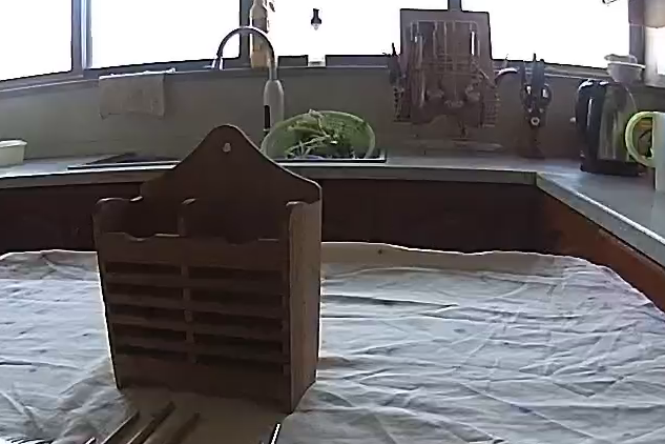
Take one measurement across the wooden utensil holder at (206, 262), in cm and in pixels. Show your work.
Physical size ≈ 18.8 cm
Edge pixels: (205, 391), (209, 133)
Size in the image = √((209 - 205)² + (391 - 133)²) = 258 px
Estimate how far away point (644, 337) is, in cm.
53.8
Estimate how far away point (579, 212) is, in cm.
106.1
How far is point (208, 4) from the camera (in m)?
2.05
